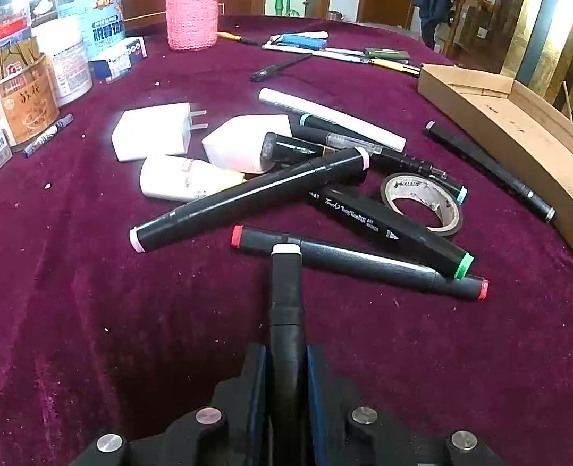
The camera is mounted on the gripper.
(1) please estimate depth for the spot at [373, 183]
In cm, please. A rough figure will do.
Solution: 23 centimeters
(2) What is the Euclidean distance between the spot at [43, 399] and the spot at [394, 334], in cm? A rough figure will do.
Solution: 18 centimeters
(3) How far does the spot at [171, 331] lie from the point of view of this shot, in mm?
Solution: 142 millimeters
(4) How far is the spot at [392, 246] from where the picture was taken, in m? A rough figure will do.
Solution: 0.17 meters
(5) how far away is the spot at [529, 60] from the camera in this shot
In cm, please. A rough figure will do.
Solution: 143 centimeters
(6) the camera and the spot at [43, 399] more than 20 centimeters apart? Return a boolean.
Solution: false
